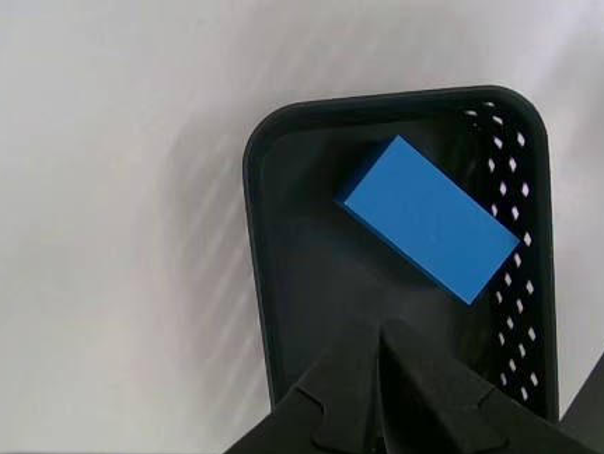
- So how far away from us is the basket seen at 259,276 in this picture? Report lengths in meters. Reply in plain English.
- It's about 0.244 m away.
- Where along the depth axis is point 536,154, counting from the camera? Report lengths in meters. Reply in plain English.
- Close to 0.258 m.
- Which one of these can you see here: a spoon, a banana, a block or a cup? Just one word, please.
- Block
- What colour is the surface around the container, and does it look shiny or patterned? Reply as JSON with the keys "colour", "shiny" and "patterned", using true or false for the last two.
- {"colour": "white", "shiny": true, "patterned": false}
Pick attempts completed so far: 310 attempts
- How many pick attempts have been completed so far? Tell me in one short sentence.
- So far, 310 pick attempts have been completed.
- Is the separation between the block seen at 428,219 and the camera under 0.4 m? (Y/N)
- Y.
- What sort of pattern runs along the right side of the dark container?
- Rows of small diamond-shaped holes
